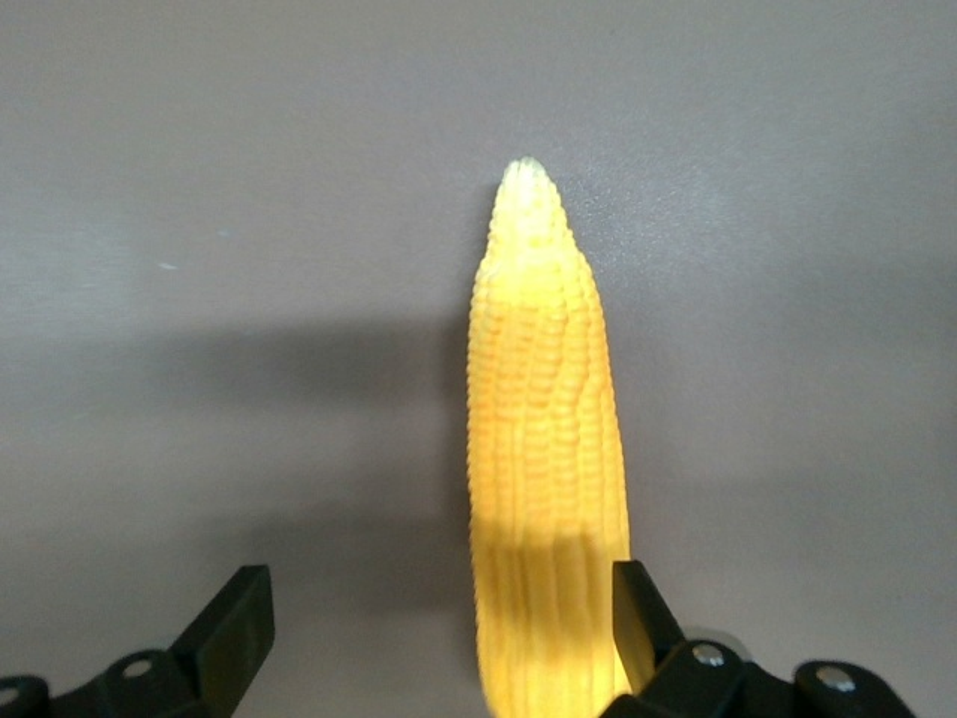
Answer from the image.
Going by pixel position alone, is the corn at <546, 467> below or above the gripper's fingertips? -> above
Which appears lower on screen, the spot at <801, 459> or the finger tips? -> the finger tips
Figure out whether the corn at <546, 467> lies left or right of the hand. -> right
